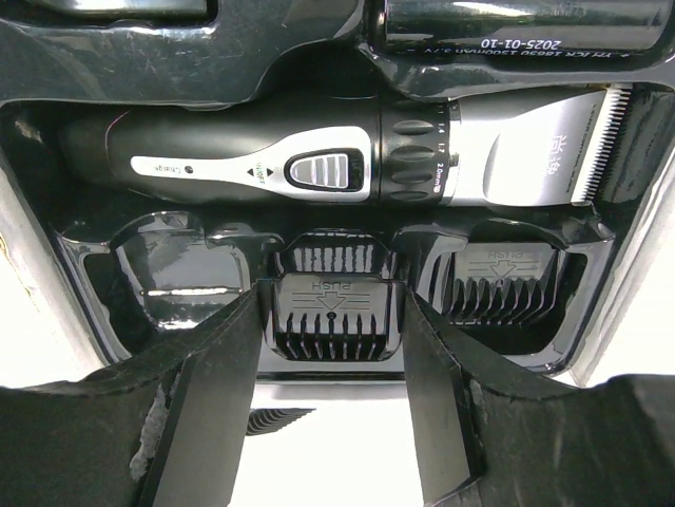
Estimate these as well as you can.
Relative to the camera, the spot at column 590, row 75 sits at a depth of 11 cm.
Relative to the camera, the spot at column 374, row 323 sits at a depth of 15 cm.
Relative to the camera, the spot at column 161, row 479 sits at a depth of 7 cm.
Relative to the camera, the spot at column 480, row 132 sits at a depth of 12 cm.
